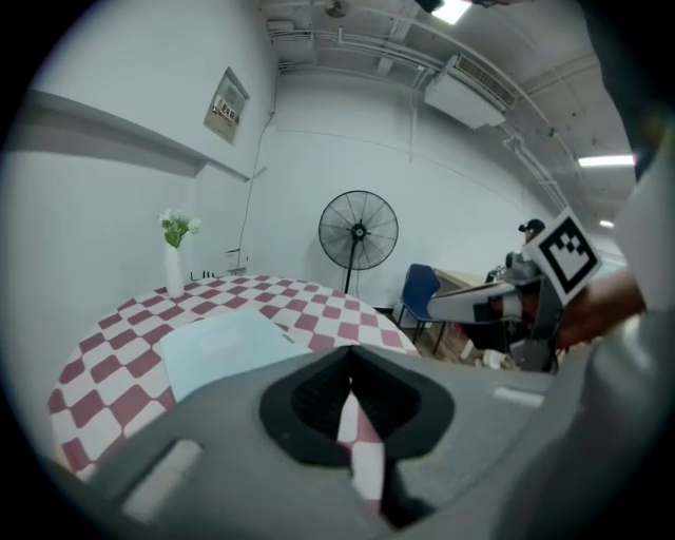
What distance is the spot at (427, 149) from the camera at, in feet? A rough figure will do. Answer: 5 ft
Need to know the nearer one: the spot at (361, 313) or the spot at (245, 359). Answer: The spot at (245, 359)
How long would a straight line from the spot at (245, 359) to the spot at (423, 299) be, in feet? A rough figure will do. Answer: 6 ft
Depth reading at the spot at (430, 288), in feet? A rough figure will do. Answer: 5 ft
How far is the spot at (361, 137) from where the picture was taken, in feet? A rough figure will do. Answer: 5 ft
How much distance lies between the spot at (361, 313) and the spot at (427, 149), point to point, in feet? A rough figure will do. Answer: 7 ft
